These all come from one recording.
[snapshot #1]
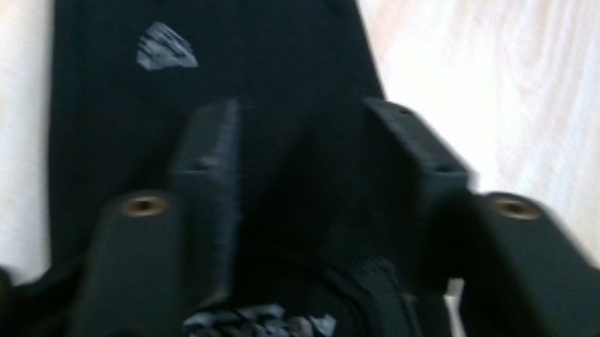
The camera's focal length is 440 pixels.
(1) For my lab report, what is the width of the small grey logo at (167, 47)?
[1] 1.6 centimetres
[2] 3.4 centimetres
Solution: [1]
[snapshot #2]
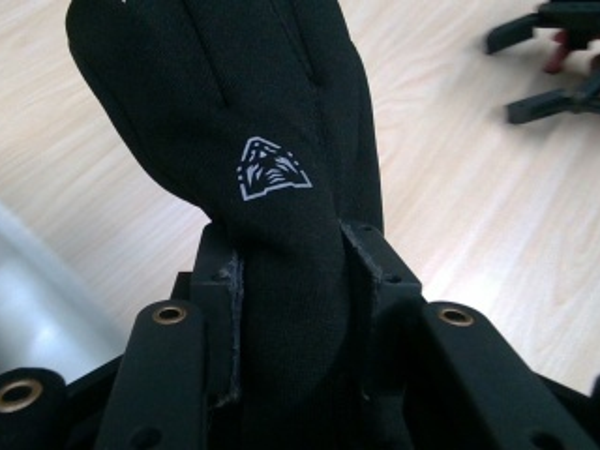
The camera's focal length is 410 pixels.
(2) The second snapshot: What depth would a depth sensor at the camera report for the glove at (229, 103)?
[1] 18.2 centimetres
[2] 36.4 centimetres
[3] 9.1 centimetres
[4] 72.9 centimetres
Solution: [3]
